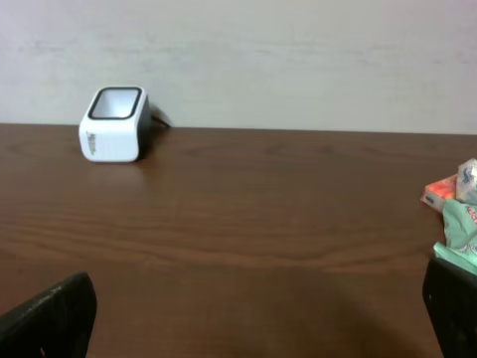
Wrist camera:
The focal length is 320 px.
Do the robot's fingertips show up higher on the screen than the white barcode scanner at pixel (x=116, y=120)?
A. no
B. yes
A. no
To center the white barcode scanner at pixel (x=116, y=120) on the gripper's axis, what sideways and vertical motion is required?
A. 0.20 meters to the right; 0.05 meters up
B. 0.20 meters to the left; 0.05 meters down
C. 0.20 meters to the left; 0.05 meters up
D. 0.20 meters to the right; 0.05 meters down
B. 0.20 meters to the left; 0.05 meters down
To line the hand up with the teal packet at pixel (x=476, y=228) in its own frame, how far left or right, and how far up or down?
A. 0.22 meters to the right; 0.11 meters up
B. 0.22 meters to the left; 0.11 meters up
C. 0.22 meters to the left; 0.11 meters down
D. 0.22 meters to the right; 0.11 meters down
D. 0.22 meters to the right; 0.11 meters down
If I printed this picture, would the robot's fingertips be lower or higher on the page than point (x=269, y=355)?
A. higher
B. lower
A. higher
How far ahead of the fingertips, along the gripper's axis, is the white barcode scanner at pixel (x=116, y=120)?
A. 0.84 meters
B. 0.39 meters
B. 0.39 meters
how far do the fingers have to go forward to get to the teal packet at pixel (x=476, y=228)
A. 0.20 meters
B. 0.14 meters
A. 0.20 meters
